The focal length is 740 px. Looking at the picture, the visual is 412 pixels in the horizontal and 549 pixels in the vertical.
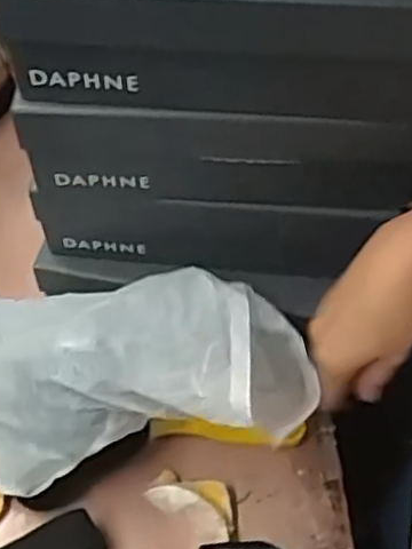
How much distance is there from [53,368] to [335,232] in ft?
0.804

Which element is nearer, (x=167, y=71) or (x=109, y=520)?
(x=167, y=71)

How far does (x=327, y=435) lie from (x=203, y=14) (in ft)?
1.321

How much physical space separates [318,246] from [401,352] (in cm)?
14.0

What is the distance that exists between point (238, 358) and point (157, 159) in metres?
0.156

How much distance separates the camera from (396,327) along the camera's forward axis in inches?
19.21

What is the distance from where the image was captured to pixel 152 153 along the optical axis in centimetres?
53.7

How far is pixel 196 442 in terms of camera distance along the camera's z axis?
676 mm

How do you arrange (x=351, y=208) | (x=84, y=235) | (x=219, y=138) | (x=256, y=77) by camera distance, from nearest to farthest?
(x=256, y=77), (x=219, y=138), (x=351, y=208), (x=84, y=235)

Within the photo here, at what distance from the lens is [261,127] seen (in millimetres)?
507

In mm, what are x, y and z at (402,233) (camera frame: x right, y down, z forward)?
(126, -26, 477)

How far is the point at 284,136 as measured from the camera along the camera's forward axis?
0.514 metres

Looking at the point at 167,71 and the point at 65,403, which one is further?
the point at 65,403

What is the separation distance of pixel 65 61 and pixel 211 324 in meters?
0.207

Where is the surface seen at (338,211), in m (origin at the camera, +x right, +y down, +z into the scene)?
(0.103, -0.050, 0.579)

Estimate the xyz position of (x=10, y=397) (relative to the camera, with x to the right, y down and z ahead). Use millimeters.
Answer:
(-150, 94, 577)

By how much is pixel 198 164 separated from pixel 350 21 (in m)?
0.161

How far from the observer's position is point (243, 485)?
65.4 cm

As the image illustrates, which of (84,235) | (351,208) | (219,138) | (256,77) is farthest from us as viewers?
(84,235)

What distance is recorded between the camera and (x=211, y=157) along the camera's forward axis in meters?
0.534

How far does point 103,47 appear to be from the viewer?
1.508ft

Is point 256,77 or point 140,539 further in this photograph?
point 140,539

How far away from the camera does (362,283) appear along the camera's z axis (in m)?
0.483
